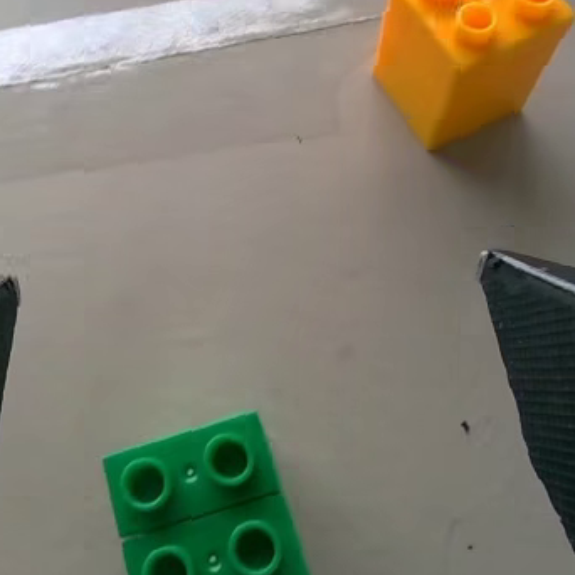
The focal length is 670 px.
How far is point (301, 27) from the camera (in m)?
0.202
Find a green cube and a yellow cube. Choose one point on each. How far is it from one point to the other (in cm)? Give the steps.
Green cube: at (204, 506), depth ≈ 12.4 cm
Yellow cube: at (473, 36), depth ≈ 15.1 cm
Difference in the image plane ≈ 11.5 cm
Depth difference = 15.1 − 12.4 = 2.7 cm
Straight-line distance = √(difference in the image plane² + depth difference²) = √(11.5² + 2.7²) = 11.8 cm
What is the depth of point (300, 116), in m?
0.188
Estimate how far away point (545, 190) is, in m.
0.170
